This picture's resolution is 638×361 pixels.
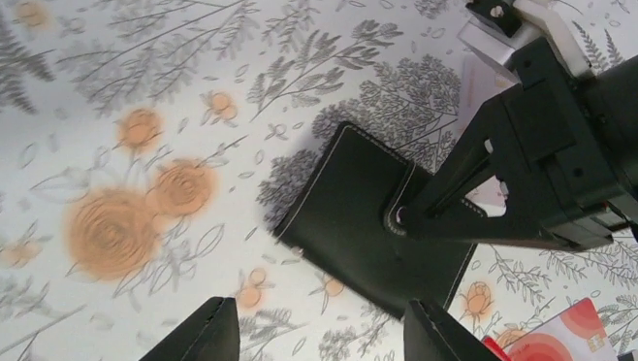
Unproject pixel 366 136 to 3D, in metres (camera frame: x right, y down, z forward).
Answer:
(0.027, -0.025, 0.236)

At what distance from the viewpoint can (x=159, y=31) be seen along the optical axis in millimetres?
228

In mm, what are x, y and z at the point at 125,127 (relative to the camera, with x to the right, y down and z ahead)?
(-103, -28, 220)

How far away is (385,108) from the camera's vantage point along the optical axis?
0.256 m

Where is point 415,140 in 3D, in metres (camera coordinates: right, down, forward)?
(0.059, -0.025, 0.259)

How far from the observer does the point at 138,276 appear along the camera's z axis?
215 mm

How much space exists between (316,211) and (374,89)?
0.280 feet

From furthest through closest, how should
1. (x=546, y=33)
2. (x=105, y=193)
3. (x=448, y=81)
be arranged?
1. (x=448, y=81)
2. (x=105, y=193)
3. (x=546, y=33)

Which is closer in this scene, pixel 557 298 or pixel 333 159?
pixel 333 159

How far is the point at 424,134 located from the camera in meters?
0.261

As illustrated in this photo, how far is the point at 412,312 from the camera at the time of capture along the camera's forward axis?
3.47 inches

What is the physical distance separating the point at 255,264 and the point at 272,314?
2.9 cm

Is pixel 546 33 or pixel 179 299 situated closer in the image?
pixel 546 33

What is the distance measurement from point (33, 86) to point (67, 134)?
0.030 metres

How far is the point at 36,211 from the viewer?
8.14 inches

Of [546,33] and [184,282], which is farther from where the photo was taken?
[184,282]

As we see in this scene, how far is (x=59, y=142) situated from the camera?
8.35 inches

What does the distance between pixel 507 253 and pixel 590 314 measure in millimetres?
72

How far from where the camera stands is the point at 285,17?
24.6cm

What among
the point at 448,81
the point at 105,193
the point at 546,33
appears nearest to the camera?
the point at 546,33

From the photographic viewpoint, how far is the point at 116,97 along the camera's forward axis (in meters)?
0.220

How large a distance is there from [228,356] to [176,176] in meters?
0.155

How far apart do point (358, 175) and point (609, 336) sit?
0.207 meters
